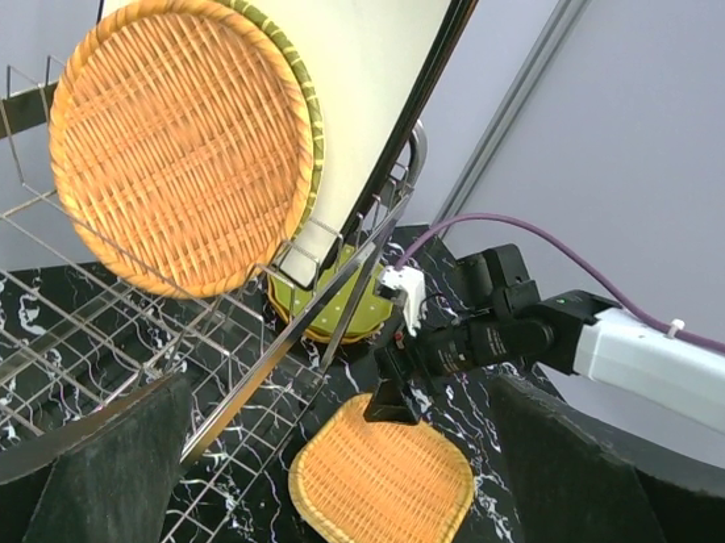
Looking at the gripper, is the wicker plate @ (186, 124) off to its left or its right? left
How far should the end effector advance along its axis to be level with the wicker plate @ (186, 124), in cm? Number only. 22
